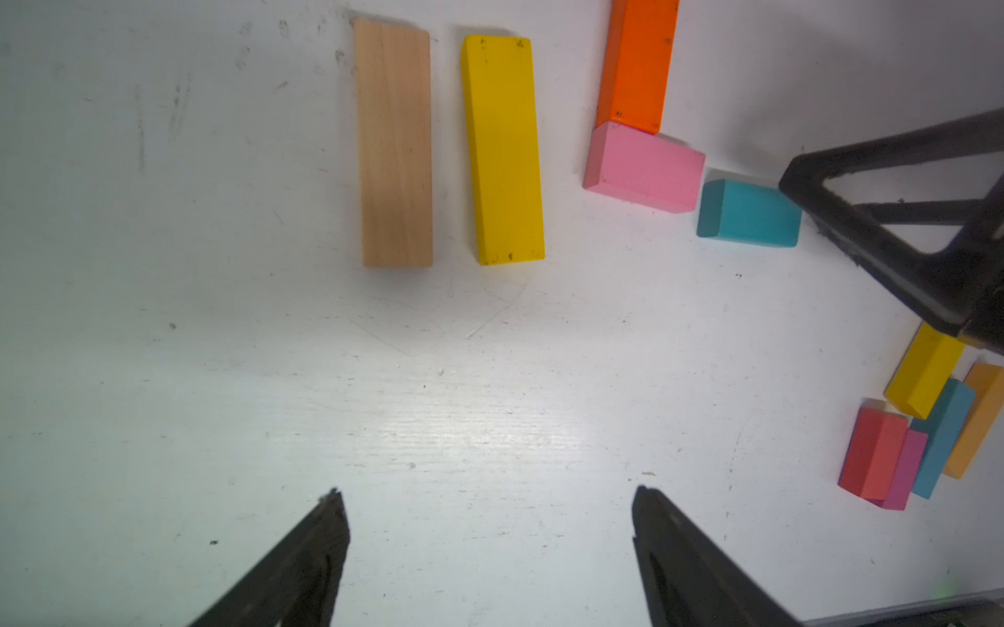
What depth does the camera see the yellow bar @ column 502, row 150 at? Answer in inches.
Looks like 6.1 in.
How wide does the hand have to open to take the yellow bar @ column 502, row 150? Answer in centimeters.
I'd say 3.1 cm.
